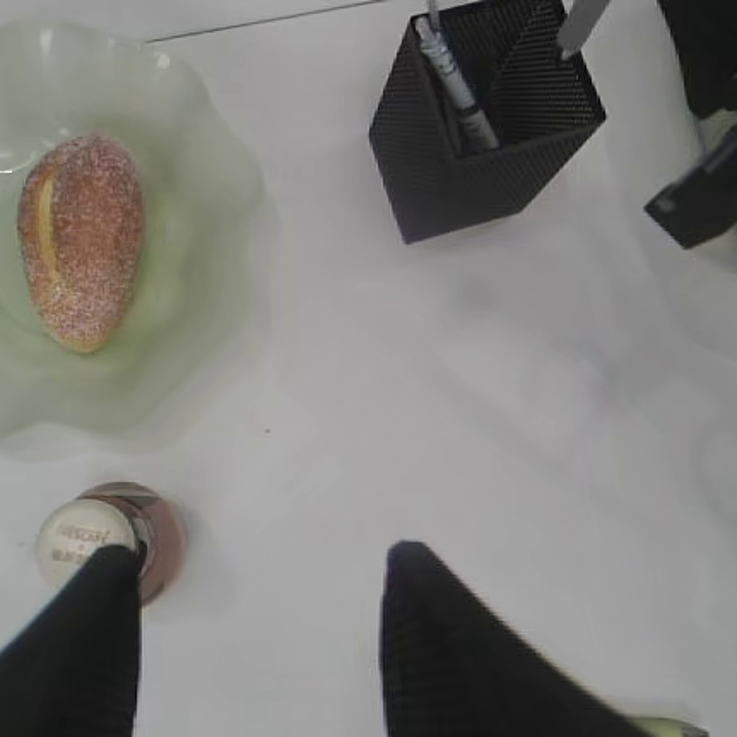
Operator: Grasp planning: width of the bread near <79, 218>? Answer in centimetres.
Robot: Probably around 5.9 centimetres.
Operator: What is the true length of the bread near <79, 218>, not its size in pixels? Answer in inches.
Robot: I'd put the bread near <79, 218> at 4.2 inches.
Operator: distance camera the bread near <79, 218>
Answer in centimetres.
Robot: It's 40.8 centimetres away.
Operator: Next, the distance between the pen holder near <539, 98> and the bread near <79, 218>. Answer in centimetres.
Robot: They're about 23.9 centimetres apart.
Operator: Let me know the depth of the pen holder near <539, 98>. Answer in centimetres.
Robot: Somewhere near 42.8 centimetres.
